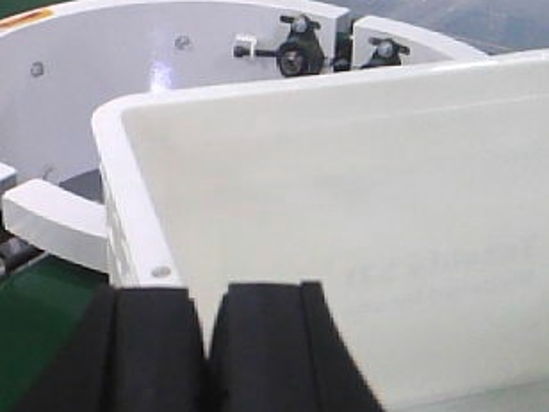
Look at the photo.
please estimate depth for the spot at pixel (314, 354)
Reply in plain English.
Around 0.106 metres.
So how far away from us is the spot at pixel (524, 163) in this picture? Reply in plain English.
It's 0.503 metres away.
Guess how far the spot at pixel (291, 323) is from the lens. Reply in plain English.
Estimated at 0.112 metres.
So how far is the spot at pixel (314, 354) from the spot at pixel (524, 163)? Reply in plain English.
They're about 0.421 metres apart.
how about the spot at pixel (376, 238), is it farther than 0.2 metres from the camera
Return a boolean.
True
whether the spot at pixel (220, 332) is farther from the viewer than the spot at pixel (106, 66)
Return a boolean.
False
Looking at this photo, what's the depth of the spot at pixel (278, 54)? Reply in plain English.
Roughly 1.135 metres from the viewpoint.
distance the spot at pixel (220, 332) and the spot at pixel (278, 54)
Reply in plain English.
The distance is about 1.046 metres.
